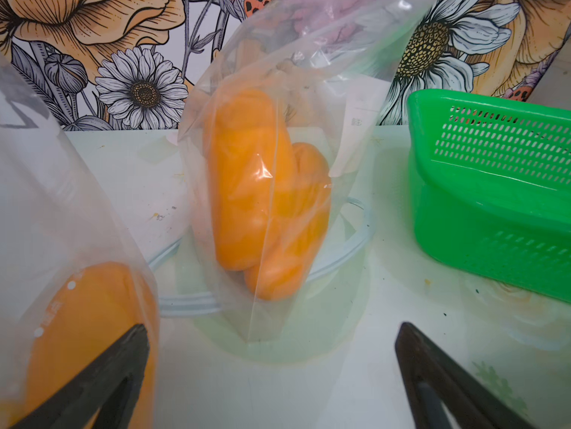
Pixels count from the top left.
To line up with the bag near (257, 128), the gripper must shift left.
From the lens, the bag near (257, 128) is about sixteen centimetres away.
